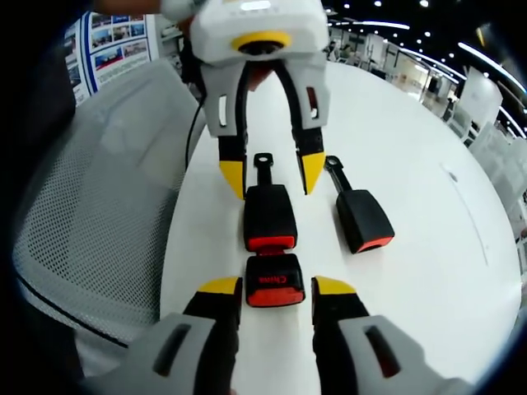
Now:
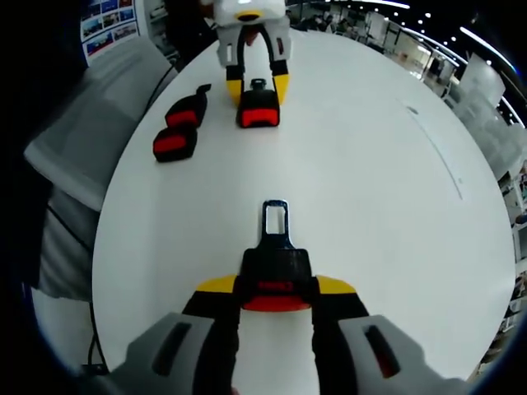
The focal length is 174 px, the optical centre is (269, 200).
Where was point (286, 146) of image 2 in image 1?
[390, 272]
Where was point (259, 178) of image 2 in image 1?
hidden
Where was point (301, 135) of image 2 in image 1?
[398, 254]
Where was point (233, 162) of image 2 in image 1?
hidden
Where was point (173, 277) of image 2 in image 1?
out of view
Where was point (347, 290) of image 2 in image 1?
on the gripper
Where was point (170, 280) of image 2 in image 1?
out of view
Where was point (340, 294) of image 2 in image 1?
on the gripper
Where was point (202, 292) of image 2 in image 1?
on the gripper
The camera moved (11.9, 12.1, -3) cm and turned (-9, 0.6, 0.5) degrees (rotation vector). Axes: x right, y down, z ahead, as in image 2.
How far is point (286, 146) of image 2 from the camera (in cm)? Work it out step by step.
Same point in image 1: (390, 272)
Lens distortion: too large to triangulate
Estimated depth ~ 19.6 cm
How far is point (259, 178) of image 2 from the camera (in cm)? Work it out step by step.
Same point in image 1: hidden, so can't triangulate
Estimated depth ~ 17.5 cm
